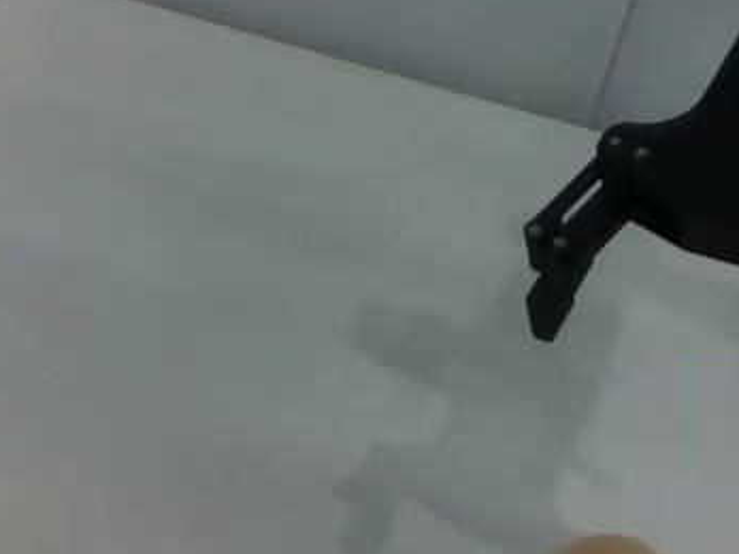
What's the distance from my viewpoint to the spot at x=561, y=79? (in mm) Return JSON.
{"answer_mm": 924}
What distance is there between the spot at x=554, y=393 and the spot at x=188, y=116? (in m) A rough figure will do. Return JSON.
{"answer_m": 0.30}
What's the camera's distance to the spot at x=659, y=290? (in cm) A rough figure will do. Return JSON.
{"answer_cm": 72}
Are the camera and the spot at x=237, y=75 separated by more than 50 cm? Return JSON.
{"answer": true}
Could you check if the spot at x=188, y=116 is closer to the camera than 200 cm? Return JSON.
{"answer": true}
